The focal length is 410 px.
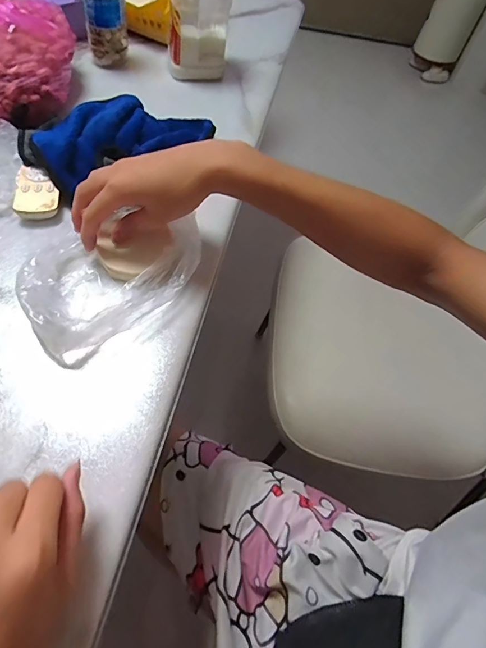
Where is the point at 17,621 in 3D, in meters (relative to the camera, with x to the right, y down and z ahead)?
(-0.105, 0.132, 0.209)

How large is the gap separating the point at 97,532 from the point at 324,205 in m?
0.312

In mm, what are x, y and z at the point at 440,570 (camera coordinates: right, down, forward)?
(153, 188, 386)

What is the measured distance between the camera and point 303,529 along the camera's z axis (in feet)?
1.750

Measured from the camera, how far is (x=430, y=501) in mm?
809

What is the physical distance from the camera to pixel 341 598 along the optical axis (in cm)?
48.1

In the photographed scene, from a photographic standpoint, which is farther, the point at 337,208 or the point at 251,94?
the point at 251,94

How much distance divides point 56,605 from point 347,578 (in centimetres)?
32.6

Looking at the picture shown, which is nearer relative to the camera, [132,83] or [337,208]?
[337,208]

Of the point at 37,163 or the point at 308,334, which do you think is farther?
the point at 308,334

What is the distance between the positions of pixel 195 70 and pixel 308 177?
37.7cm

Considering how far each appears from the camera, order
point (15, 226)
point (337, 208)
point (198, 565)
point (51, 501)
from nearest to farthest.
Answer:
1. point (51, 501)
2. point (337, 208)
3. point (15, 226)
4. point (198, 565)

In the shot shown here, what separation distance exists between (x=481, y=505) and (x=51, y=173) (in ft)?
1.651

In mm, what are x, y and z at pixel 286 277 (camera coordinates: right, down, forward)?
(79, -98, 796)

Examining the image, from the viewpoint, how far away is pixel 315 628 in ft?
1.485

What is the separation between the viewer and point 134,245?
15.56 inches

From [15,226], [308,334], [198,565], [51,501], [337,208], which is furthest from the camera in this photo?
[308,334]

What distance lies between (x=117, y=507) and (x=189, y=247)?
0.225 m

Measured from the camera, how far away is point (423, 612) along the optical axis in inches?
15.36

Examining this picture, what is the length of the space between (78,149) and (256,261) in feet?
2.593

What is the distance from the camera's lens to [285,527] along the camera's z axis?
0.522 meters

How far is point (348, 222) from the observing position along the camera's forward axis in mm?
383

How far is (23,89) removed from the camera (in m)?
0.452
